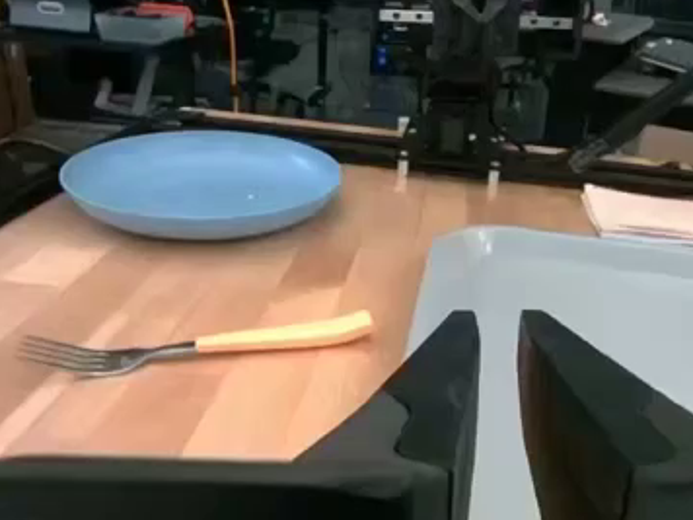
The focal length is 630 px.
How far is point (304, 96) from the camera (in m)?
3.476
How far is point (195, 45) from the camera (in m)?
2.285
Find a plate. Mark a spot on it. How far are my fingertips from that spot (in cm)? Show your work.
Where the fingertips would meet: at (496, 340), depth ≈ 11.0 cm
Plate: at (201, 185), depth ≈ 65.3 cm
Forward = object depth − fingertip depth = 65.3 − 11.0 = 54.3 cm
Right of the fingertips ≈ -25.5 cm
Down from the fingertips ≈ -6.5 cm
Total distance = √(forward² + right² + down²) = √(54.3² + (-25.5)² + (-6.5)²) = 60.3 cm
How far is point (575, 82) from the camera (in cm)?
111.2
